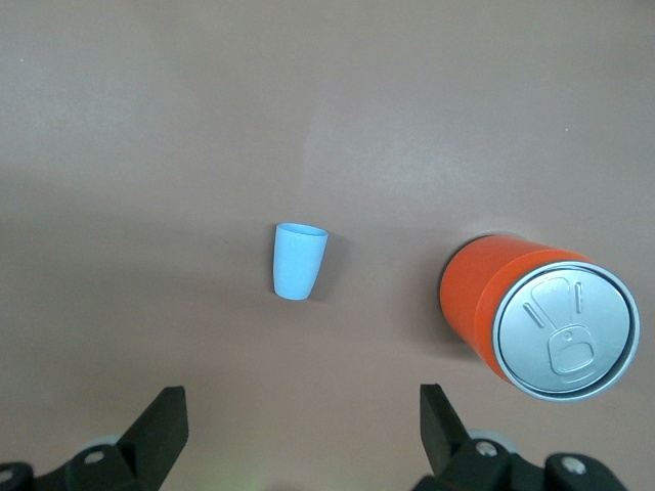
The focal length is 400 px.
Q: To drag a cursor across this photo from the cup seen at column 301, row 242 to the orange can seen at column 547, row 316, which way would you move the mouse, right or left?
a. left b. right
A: b
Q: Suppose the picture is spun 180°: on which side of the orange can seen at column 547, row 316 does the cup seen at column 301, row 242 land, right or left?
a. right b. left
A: a
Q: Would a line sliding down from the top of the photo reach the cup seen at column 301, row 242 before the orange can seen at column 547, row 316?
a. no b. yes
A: b
